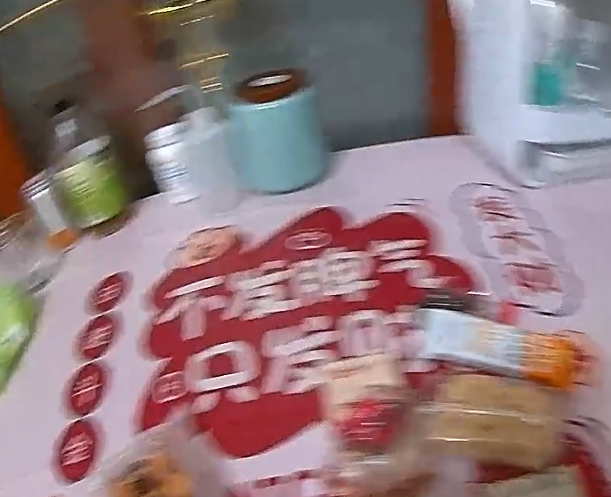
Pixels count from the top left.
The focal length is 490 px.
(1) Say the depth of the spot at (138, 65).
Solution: Maybe 0.608 m.
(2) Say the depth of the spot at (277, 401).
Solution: Maybe 0.369 m.
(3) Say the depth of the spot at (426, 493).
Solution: Maybe 0.283 m.
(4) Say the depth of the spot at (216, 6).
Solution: Maybe 0.567 m.
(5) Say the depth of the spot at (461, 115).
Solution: Maybe 0.656 m.
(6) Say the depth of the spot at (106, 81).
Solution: Maybe 0.614 m.
